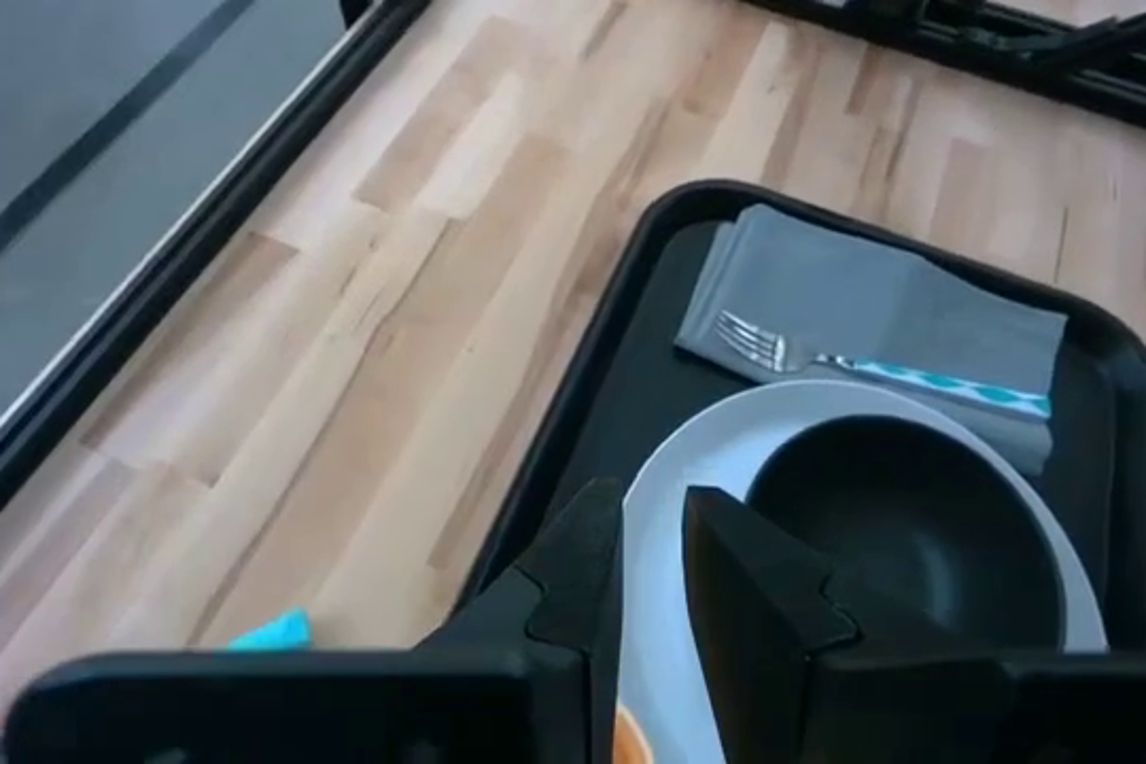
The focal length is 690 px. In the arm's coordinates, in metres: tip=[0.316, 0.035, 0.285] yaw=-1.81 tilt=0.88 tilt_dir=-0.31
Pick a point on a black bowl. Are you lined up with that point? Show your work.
Black bowl: at (875, 489)
Where the gripper would land if it went straight down: (570, 705)
Gap right in the picture ≈ 0.163 m
Gap up in the picture ≈ 0.105 m
Picture right, in the arm's axes = (cos(yaw), sin(yaw)) = (cos(-1.81), sin(-1.81)) = (-0.237, -0.972)
Picture up, in the arm's axes = (-sin(yaw), cos(yaw)) = (0.972, -0.237)
Move = gap right · picture right + gap up · picture up = 0.163 · (-0.237, -0.972) + 0.105 · (0.972, -0.237) = (0.063, -0.183) m
Goal = tip + move = (0.316, 0.035) + (0.063, -0.183) = (0.379, -0.148) m
Length of the move = √(0.063² + (-0.183)²) = 0.194 m
Lined up (within 0.02 m)? 0.194 ≥ 0.02, so no
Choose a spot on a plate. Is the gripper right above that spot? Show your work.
Plate: at (716, 453)
Where the gripper would land if it went straight down: (570, 705)
Gap right in the picture ≈ 0.084 m
Gap up in the picture ≈ 0.138 m
Picture right, in the arm's axes = (cos(yaw), sin(yaw)) = (cos(-1.81), sin(-1.81)) = (-0.237, -0.972)
Picture up, in the arm's axes = (-sin(yaw), cos(yaw)) = (0.972, -0.237)
Move = gap right · picture right + gap up · picture up = 0.084 · (-0.237, -0.972) + 0.138 · (0.972, -0.237) = (0.114, -0.114) m
Goal = tip + move = (0.316, 0.035) + (0.114, -0.114) = (0.430, -0.079) m
Length of the move = √(0.114² + (-0.114)²) = 0.161 m
Lined up (within 0.02 m)? 0.161 ≥ 0.02, so no
